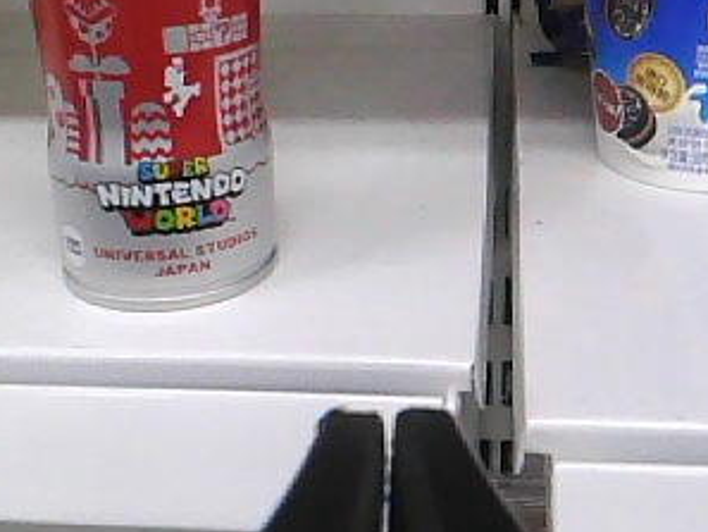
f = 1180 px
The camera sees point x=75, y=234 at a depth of 272 mm.
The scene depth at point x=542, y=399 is 229 mm.
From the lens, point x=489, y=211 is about 331 mm away.
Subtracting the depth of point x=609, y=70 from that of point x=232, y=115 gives -68 mm.
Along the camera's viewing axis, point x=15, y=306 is 279 mm out.
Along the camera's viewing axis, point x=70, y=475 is 252 mm out.
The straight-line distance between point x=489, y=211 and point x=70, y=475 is 139 mm.
